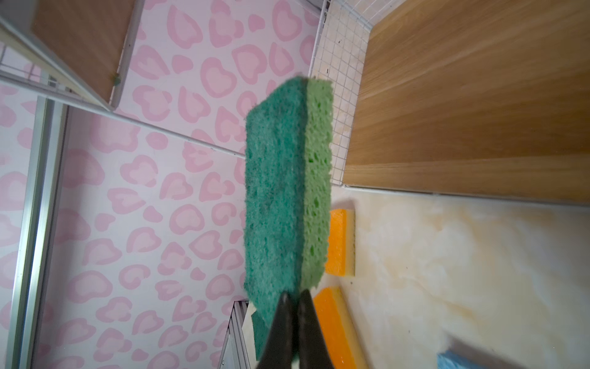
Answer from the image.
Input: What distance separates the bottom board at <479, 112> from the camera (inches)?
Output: 5.4 in
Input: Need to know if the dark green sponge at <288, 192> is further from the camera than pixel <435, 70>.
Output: no
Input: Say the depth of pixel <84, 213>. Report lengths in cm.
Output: 39.7 cm
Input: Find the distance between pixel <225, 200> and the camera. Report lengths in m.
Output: 0.500 m
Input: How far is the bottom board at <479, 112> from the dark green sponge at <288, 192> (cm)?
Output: 14.4 cm
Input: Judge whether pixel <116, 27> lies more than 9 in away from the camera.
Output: no
